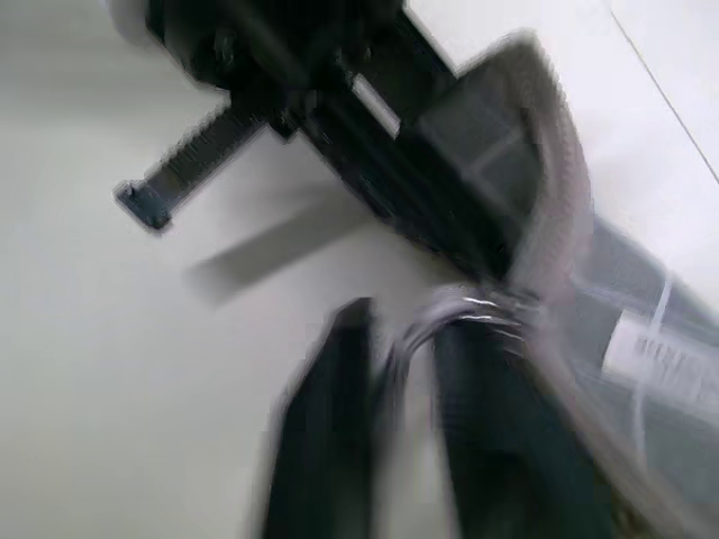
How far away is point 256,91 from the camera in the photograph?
0.11m

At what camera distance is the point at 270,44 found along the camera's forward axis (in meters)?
0.09

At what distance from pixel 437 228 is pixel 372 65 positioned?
1.75 inches

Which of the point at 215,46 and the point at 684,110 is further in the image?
the point at 684,110

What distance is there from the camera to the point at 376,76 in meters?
0.11

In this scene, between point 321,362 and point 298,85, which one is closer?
point 321,362

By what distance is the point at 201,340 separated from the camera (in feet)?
0.41

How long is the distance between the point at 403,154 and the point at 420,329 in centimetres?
4.9

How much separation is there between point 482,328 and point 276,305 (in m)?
0.07

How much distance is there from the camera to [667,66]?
0.23 m

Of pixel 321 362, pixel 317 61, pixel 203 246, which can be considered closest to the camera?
pixel 321 362

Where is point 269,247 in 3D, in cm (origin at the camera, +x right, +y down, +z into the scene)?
(-2.7, -0.7, 14.0)

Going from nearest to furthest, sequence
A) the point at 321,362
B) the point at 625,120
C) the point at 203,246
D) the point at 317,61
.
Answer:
the point at 321,362
the point at 317,61
the point at 203,246
the point at 625,120

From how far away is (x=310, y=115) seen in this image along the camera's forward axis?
115 mm

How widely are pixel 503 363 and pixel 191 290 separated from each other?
0.313ft

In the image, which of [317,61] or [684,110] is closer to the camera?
[317,61]

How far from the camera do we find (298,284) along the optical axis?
0.14m

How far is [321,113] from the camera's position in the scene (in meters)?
0.12

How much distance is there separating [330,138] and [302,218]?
0.03 metres

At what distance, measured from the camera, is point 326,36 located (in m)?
0.10

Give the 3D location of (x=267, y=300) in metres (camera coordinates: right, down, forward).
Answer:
(-0.026, 0.010, 0.135)

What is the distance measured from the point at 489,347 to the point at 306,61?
0.07 m

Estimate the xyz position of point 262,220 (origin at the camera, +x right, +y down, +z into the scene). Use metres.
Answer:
(-0.029, -0.015, 0.142)
